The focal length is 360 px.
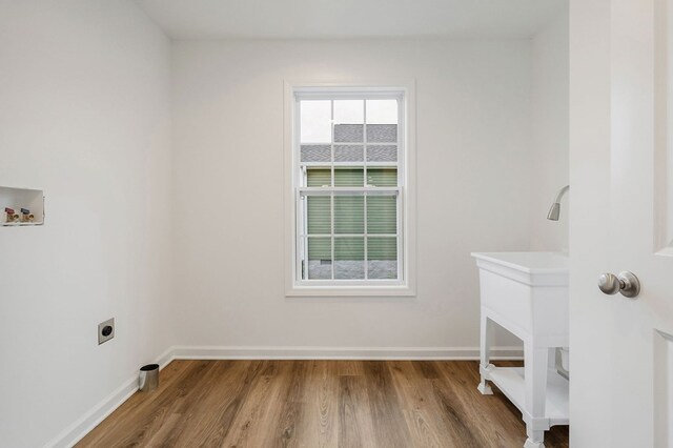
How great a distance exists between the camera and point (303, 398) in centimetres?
224

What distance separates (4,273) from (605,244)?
7.36ft

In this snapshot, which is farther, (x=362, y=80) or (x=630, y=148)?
(x=362, y=80)

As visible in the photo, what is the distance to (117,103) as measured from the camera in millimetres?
2197

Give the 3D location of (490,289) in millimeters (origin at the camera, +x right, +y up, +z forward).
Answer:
(922, -393, 2180)

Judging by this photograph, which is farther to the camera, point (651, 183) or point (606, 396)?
point (606, 396)

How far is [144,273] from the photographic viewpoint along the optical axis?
8.23ft

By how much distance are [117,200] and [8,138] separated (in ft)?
2.47

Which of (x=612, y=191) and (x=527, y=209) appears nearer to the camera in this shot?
(x=612, y=191)

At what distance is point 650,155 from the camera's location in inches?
32.3

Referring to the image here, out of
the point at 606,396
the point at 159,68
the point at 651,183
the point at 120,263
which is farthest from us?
the point at 159,68

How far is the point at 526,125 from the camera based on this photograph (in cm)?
287

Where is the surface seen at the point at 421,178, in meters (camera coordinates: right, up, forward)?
(0.67, 0.36, 2.88)

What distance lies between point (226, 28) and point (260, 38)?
258 millimetres

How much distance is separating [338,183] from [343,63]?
0.94m

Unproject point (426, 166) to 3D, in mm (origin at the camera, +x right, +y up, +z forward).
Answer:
(711, 453, 2879)

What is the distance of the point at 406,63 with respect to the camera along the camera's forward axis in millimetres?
2869

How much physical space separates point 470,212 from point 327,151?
4.12 feet

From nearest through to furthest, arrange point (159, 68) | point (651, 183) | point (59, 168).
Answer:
point (651, 183) < point (59, 168) < point (159, 68)

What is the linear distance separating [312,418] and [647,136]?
6.35ft

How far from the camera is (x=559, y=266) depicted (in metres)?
2.18

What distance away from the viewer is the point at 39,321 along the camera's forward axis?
163 centimetres

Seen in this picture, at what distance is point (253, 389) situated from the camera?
92.8 inches
